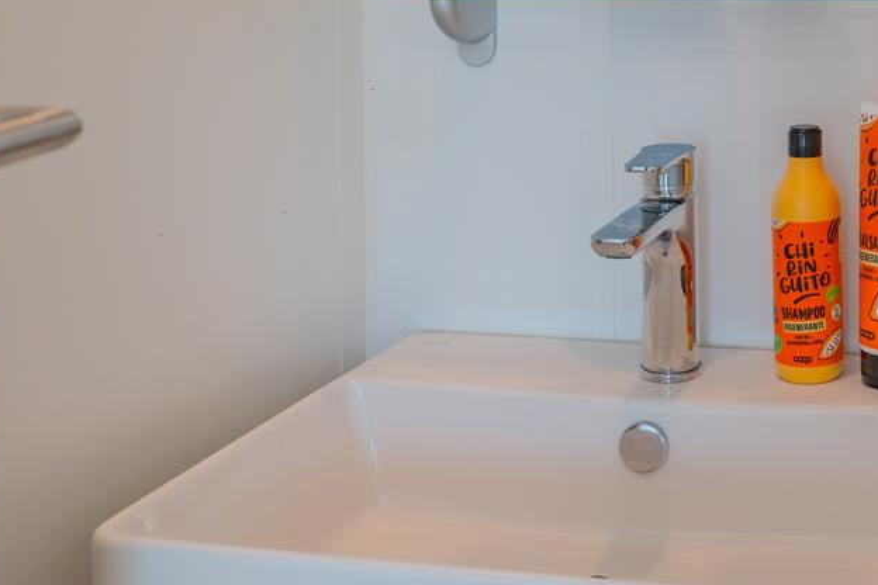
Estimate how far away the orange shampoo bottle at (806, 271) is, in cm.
126.0
